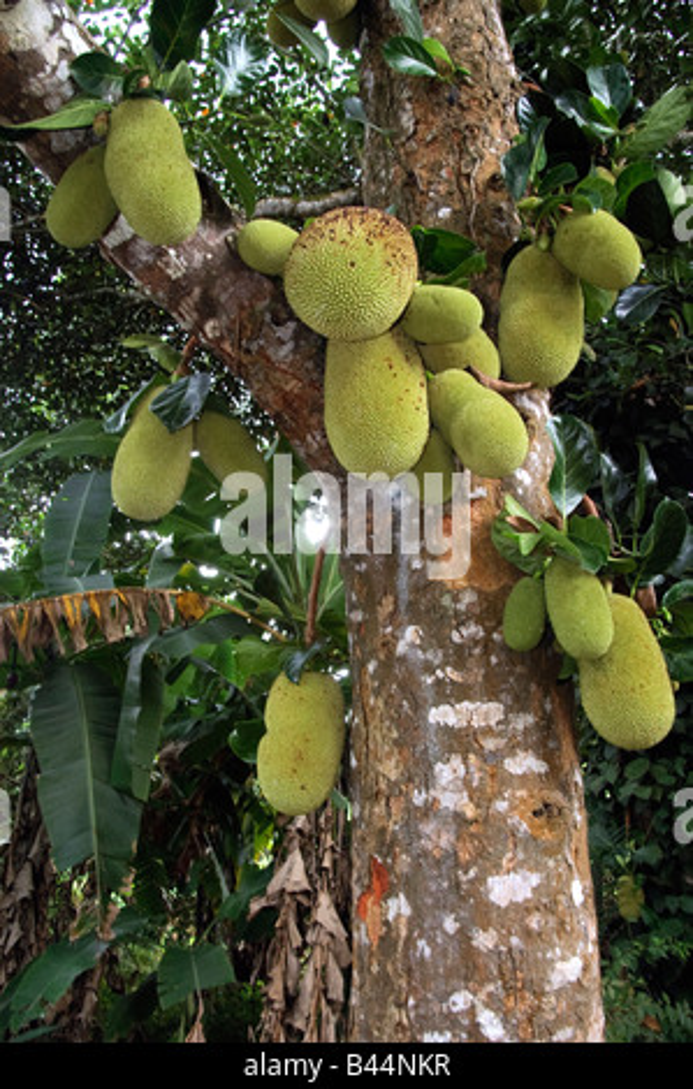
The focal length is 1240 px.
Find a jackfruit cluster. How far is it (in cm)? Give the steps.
Pixel: (170, 459)
Edge pixels: (112, 476), (251, 439)
Span in pixels = √((251 - 112)² + (476 - 439)²) = 144 px
True span ≈ 34.8 cm
Depth = focal length × true span / span in pixels = 1240 × 34.8 / 144 = 299.7 cm
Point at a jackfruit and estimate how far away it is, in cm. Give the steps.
Pixel: (629, 682)
Edge pixels: (622, 594), (631, 749)
Span in pixels = √((631 - 622)² + (749 - 594)²) = 155 px
True span ≈ 32.5 cm
Depth = focal length × true span / span in pixels = 1240 × 32.5 / 155 = 260.0 cm
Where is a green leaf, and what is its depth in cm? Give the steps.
Pixel: (82, 772)
Edge pixels: (66, 663), (103, 895)
Span in pixels = √((103 - 66)² + (895 - 663)²) = 235 px
True span ≈ 69.4 cm
Depth = focal length × true span / span in pixels = 1240 × 69.4 / 235 = 366.2 cm
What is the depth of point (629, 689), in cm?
258.3
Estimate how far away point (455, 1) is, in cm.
329.3
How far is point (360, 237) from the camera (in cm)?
254.8
